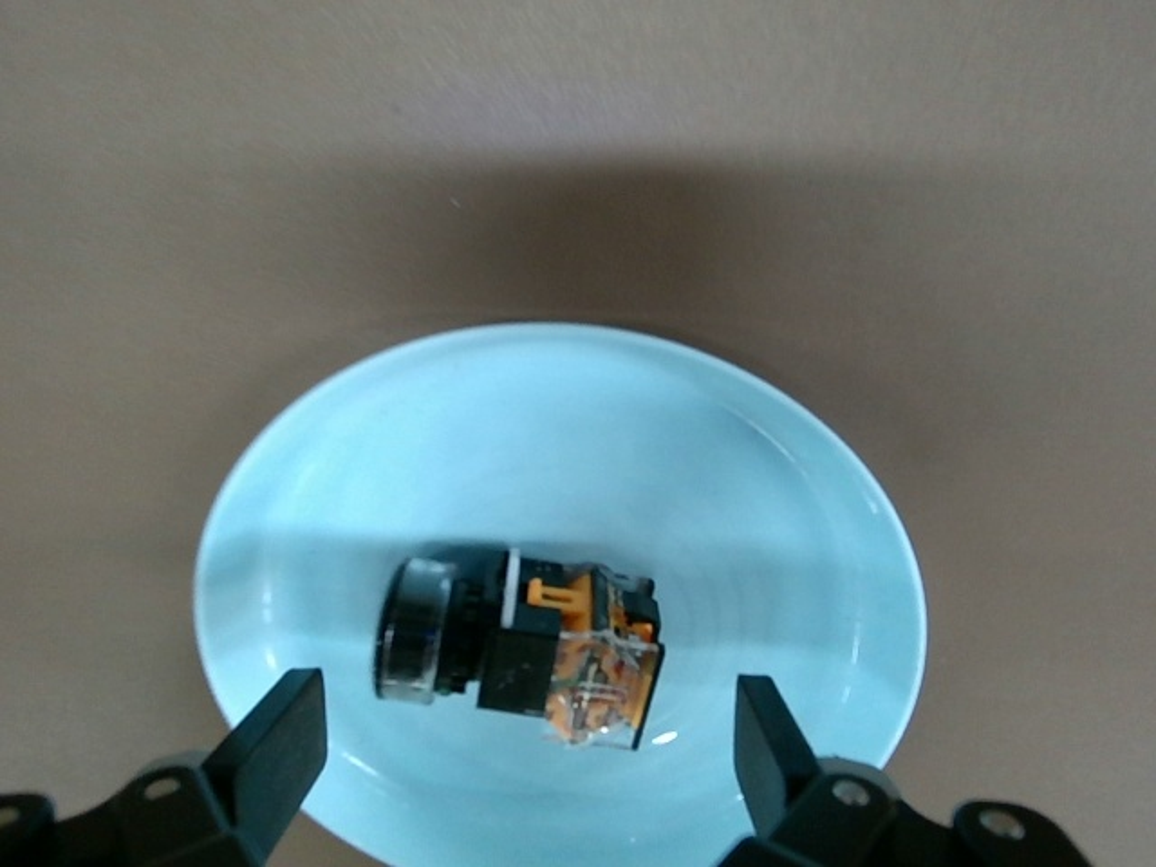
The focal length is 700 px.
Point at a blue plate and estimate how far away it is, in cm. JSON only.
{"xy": [624, 450], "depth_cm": 17.5}
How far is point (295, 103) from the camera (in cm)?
14.6
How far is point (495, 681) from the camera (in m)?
0.17
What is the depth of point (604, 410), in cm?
17.0
